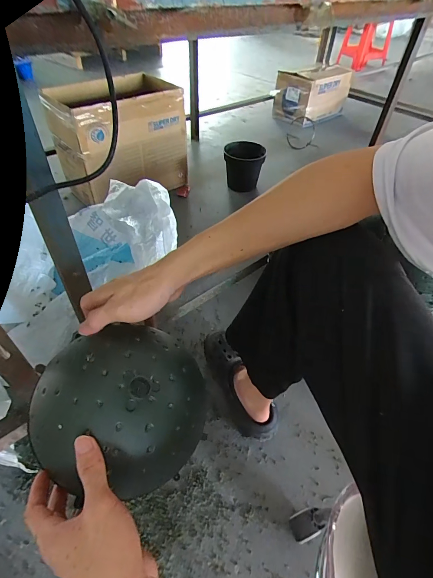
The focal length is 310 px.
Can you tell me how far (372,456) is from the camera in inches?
15.31

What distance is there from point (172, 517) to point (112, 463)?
40.0cm

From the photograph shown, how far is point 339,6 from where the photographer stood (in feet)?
1.858

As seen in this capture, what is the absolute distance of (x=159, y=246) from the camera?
685 millimetres

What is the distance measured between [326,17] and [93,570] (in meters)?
0.805

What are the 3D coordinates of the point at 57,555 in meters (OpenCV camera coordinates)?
(-0.126, 0.211, 0.246)

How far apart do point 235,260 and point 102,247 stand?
0.603m

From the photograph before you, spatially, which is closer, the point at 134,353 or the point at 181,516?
the point at 134,353

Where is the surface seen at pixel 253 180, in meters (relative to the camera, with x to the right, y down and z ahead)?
(0.177, -0.523, 1.499)

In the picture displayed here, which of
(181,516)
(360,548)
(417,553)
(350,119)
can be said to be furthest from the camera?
(350,119)

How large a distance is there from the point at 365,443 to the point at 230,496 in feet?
1.169

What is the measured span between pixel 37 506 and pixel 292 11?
0.744 meters

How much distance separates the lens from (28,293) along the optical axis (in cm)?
62.8

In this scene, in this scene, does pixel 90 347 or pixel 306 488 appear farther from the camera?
pixel 306 488

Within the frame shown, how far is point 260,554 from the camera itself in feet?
1.872

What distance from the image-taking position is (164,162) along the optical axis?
1407mm

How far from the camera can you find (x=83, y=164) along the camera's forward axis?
1.166 meters

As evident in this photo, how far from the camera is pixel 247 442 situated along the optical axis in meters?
0.700

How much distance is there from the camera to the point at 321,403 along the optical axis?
0.437 meters

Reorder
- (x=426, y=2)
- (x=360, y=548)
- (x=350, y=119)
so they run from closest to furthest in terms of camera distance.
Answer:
(x=360, y=548) < (x=426, y=2) < (x=350, y=119)

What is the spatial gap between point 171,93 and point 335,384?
1302 millimetres

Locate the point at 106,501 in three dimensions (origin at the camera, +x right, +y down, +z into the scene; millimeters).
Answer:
(-91, 176, 258)

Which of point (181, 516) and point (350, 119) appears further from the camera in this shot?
point (350, 119)
